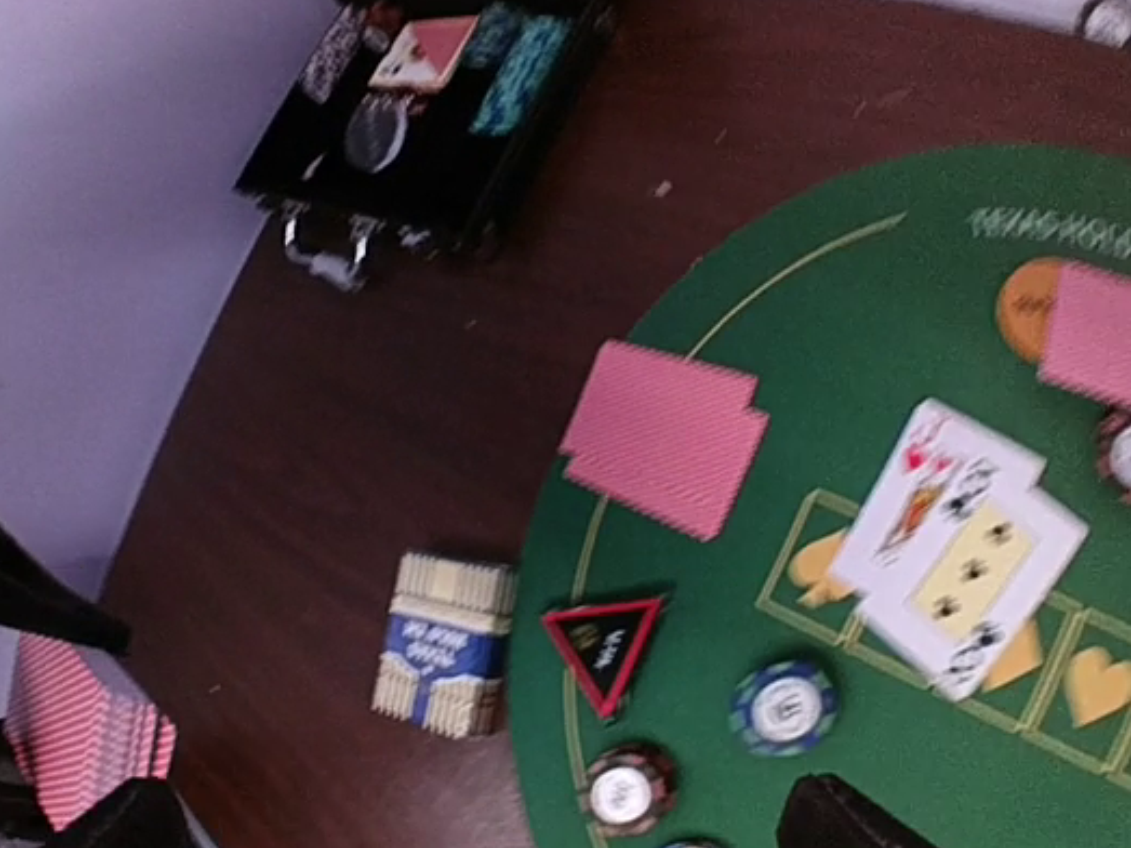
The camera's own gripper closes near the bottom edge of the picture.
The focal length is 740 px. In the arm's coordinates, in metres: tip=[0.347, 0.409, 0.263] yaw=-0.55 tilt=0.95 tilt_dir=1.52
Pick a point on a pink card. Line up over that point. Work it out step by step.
Pink card: at (1097, 355)
Going straight down, the gripper lands at: (791, 740)
Error right in the image ≈ 0.164 m
Error up in the image ≈ 0.134 m
Image right, in the arm's axes = (cos(yaw), sin(yaw)) = (cos(-0.55), sin(-0.55)) = (0.853, -0.523)
Image up, in the arm's axes = (-sin(yaw), cos(yaw)) = (0.523, 0.853)
Move = error right × image right + error up × image up = 0.164 × (0.853, -0.523) + 0.134 × (0.523, 0.853) = (0.210, 0.029) m
New position = tip + move = (0.347, 0.409) + (0.210, 0.029) = (0.557, 0.438) m
Distance to move = √(0.210² + 0.029²) = 0.212 m
Lined up before moving (within 0.02 m)? 0.212 ≥ 0.02, so no
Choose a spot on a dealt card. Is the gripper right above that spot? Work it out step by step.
Dealt card: at (948, 459)
Going straight down, the gripper lands at: (791, 740)
Error right in the image ≈ 0.084 m
Error up in the image ≈ 0.108 m
Image right, in the arm's axes = (cos(yaw), sin(yaw)) = (cos(-0.55), sin(-0.55)) = (0.853, -0.523)
Image up, in the arm's axes = (-sin(yaw), cos(yaw)) = (0.523, 0.853)
Move = error right × image right + error up × image up = 0.084 × (0.853, -0.523) + 0.108 × (0.523, 0.853) = (0.128, 0.048) m
New position = tip + move = (0.347, 0.409) + (0.128, 0.048) = (0.475, 0.457) m
Distance to move = √(0.128² + 0.048²) = 0.137 m
Lined up (within 0.02 m)? 0.137 ≥ 0.02, so no
